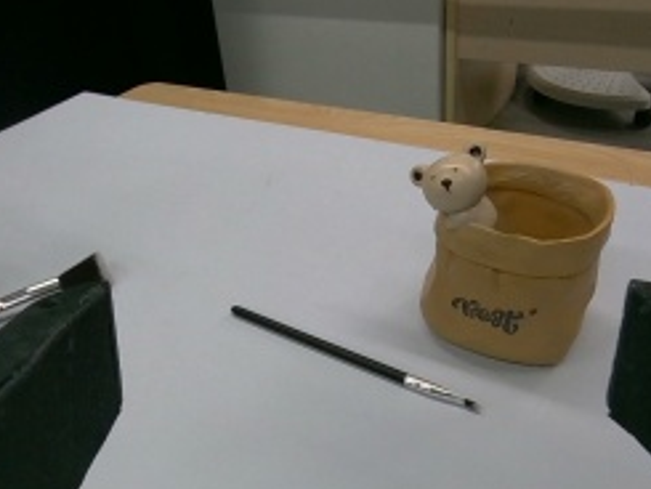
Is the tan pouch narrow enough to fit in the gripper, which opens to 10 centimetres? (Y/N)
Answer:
Y
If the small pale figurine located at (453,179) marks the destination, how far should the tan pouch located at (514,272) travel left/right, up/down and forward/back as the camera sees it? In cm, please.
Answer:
left 2.8 centimetres, up 3.9 centimetres, back 0.6 centimetres
